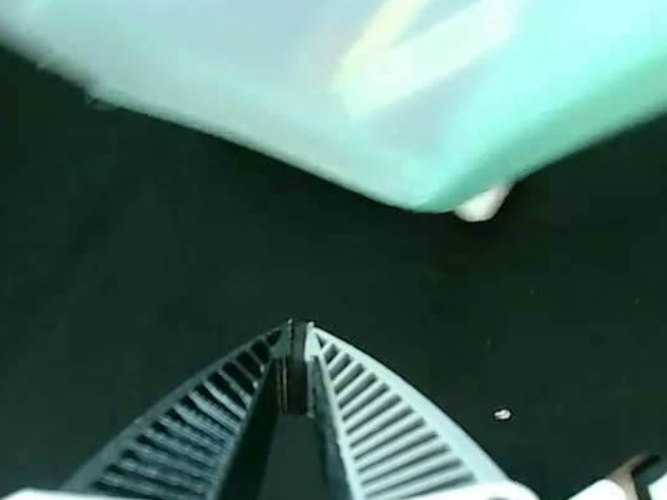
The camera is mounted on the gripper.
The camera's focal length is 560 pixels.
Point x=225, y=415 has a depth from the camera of 103 millimeters.
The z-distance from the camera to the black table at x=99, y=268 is 258 millimeters.
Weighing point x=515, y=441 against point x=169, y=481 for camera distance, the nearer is point x=169, y=481.
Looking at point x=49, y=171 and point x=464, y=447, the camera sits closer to point x=464, y=447.
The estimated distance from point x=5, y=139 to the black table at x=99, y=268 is 82 millimeters.
